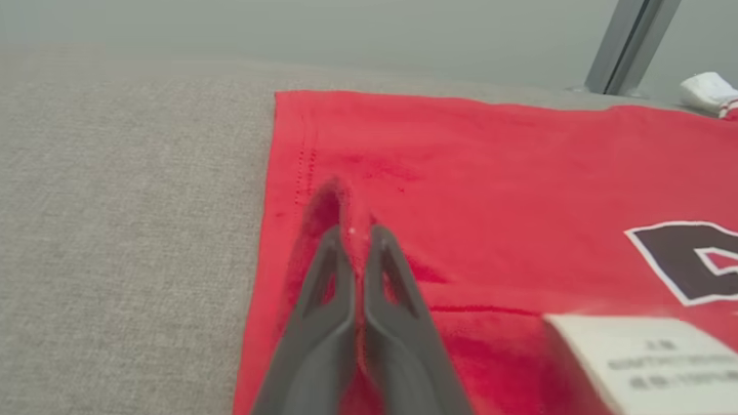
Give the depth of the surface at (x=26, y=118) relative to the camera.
~23.8 centimetres
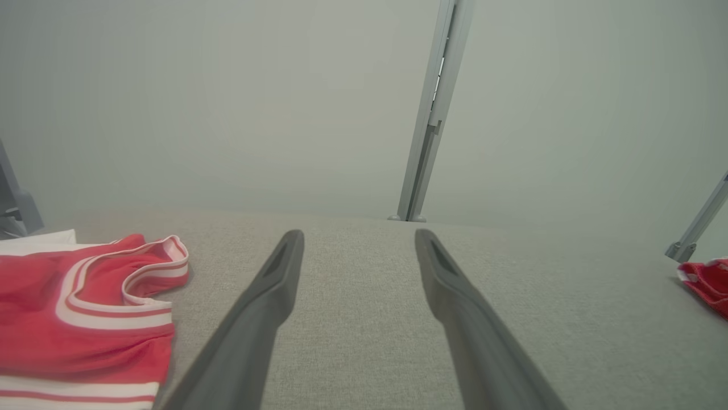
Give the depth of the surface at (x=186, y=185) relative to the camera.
~61.3 centimetres
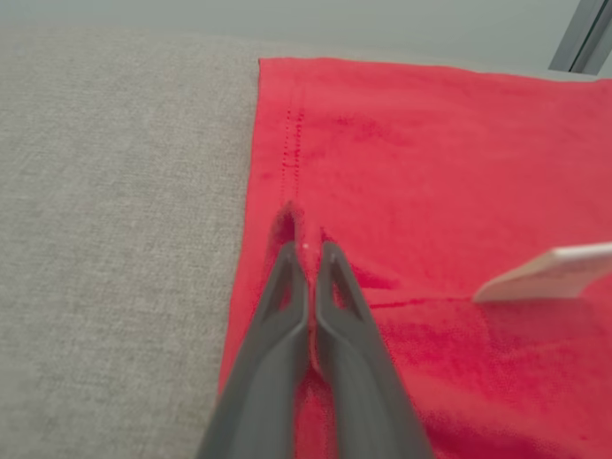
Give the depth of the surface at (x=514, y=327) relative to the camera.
~11.2 centimetres
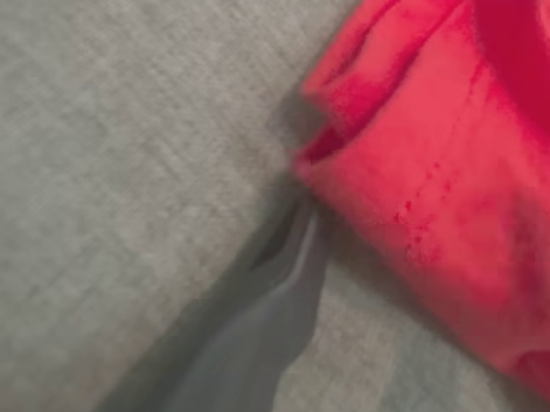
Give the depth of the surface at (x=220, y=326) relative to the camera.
~7.5 centimetres
